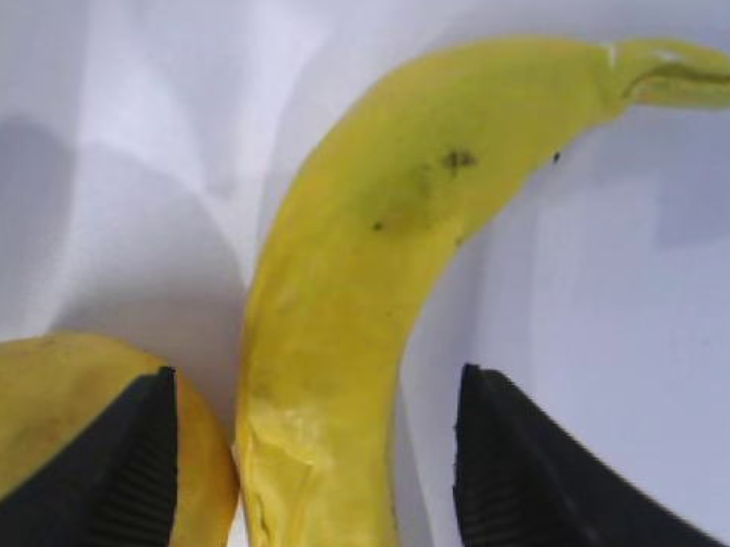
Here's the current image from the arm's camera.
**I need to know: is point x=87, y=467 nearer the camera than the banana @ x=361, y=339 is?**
yes

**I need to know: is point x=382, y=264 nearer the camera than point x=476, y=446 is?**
no

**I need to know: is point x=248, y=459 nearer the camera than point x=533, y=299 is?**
yes

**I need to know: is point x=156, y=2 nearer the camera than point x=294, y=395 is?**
no

